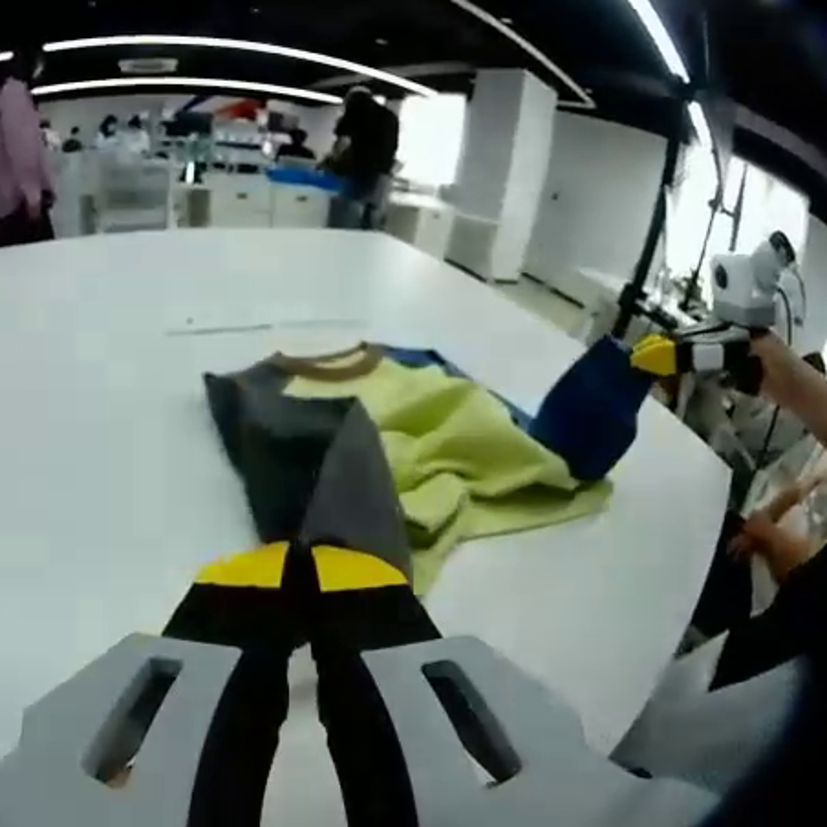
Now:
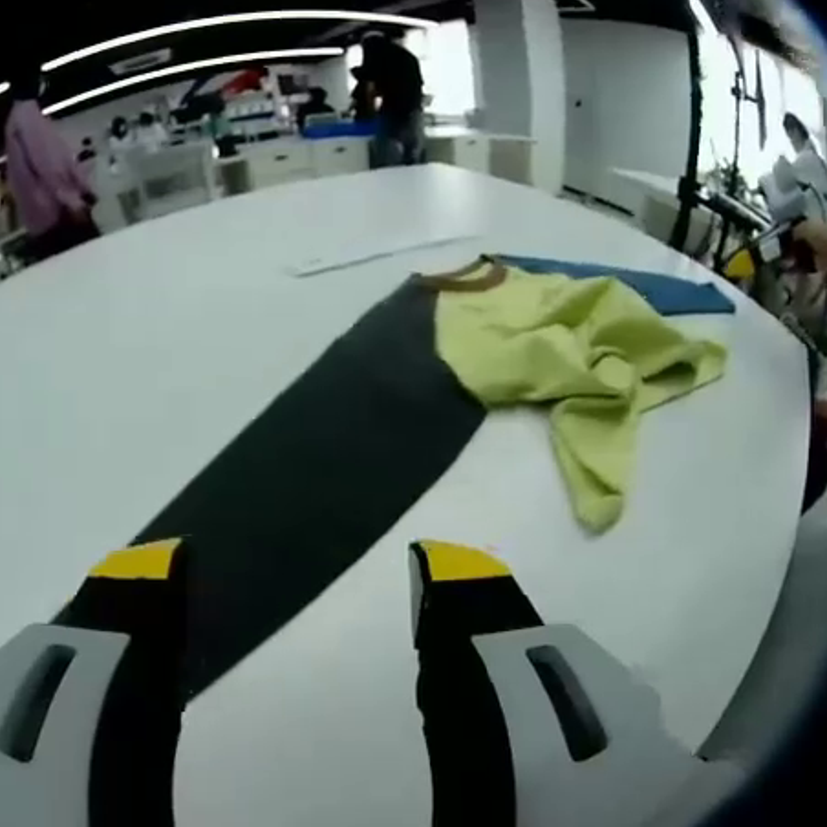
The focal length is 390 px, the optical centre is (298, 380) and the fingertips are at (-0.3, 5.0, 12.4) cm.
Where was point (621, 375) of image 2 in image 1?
[442, 500]
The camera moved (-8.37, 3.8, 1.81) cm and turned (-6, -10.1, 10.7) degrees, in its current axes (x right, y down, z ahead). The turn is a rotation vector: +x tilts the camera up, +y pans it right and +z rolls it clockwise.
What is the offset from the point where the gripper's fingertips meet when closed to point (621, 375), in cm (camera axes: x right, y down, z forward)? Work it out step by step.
Same point in image 1: (442, 500)
Lens distortion: too large to triangulate
Estimated depth ~ 21.6 cm
Right of the camera ~ 24.1 cm
Down from the camera ~ -0.4 cm
From the fingertips = (right, down, depth) - fingertips = (24.1, -0.4, 21.6) - (-0.3, 5.0, 12.4) = (24.4, -5.4, 9.2) cm
Would the fingertips close on that exact spot? no
